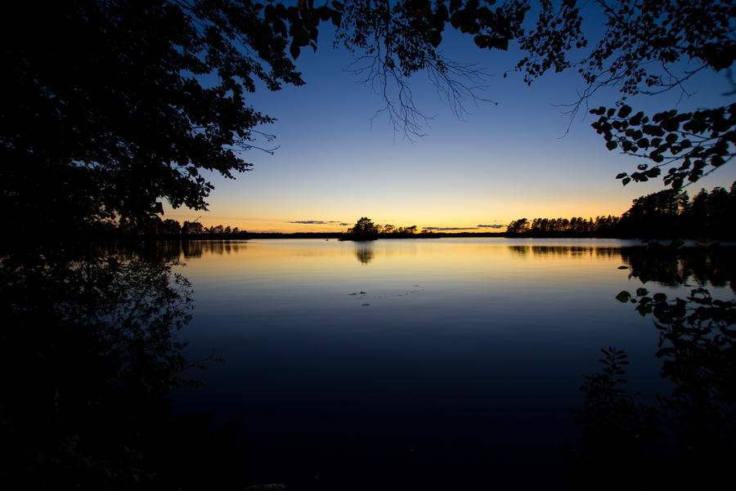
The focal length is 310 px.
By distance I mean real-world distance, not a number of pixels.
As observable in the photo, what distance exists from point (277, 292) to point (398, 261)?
28.4 metres

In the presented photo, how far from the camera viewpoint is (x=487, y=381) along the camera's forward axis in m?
9.98

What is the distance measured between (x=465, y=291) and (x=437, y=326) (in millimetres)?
10256

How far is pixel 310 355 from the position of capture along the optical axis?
12.3 meters

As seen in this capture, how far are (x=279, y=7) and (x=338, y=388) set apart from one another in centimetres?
953

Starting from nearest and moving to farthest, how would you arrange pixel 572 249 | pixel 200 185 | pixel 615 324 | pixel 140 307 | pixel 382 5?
pixel 382 5 → pixel 200 185 → pixel 140 307 → pixel 615 324 → pixel 572 249

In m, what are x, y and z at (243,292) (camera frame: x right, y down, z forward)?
(-10.28, 3.91, 25.36)

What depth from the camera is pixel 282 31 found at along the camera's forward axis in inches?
126

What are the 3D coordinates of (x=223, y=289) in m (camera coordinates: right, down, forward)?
(-12.60, 3.86, 26.86)

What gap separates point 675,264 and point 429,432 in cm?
621

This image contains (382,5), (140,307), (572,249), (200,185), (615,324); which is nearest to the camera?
(382,5)

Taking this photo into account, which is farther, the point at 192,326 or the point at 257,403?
the point at 192,326

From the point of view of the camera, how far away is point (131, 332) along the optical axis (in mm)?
12508

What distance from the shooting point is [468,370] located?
421 inches

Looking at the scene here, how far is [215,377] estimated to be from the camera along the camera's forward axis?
10.6m

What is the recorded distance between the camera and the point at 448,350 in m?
12.6

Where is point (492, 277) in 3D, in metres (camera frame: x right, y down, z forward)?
(12.99, 3.32, 32.03)

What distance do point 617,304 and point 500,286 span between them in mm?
8426

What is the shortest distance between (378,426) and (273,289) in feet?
68.3

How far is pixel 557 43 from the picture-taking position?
22.6 ft

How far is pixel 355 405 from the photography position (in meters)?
8.75

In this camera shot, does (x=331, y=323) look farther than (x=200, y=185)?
Yes
